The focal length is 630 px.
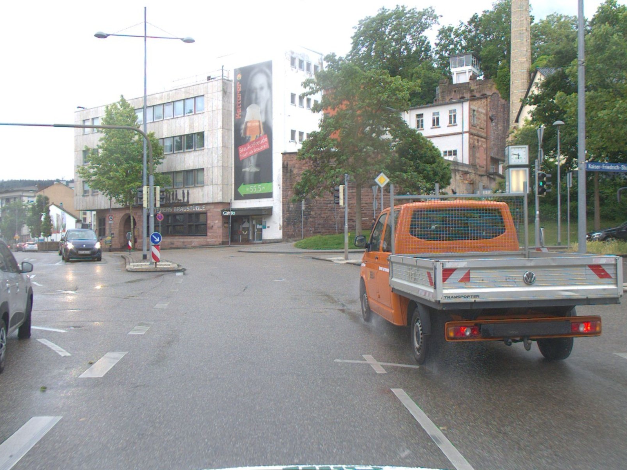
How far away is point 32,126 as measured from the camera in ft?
84.4

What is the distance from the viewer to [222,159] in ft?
191

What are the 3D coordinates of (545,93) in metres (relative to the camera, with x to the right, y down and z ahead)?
(14.34, -8.37, 39.42)

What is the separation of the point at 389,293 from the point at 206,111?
2084 inches

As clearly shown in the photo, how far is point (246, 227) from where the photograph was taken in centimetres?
5783

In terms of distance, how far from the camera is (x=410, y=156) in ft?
141

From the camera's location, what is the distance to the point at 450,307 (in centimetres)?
631

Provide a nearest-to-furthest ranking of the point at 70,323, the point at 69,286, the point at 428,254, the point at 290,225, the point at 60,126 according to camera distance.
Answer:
the point at 428,254 < the point at 70,323 < the point at 69,286 < the point at 60,126 < the point at 290,225

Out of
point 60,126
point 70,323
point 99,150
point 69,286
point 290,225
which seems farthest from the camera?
point 99,150

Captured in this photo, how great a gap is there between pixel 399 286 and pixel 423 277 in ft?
4.67

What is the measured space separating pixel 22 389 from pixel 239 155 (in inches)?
2092

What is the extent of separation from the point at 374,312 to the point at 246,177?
49.6m

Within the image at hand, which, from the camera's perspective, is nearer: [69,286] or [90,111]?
[69,286]

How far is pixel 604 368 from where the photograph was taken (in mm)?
5603

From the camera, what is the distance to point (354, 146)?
4108cm

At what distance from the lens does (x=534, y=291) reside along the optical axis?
6151 mm

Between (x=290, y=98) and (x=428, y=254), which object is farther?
(x=290, y=98)

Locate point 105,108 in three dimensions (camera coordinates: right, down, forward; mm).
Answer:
(-22936, -13282, 69074)

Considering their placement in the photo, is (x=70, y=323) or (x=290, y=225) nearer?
(x=70, y=323)

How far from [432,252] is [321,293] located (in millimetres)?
7236

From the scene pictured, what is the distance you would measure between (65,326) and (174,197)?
52806 mm

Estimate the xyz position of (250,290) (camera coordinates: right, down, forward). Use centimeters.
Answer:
(-162, 136, 1638)

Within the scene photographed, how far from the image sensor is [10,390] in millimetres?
6129
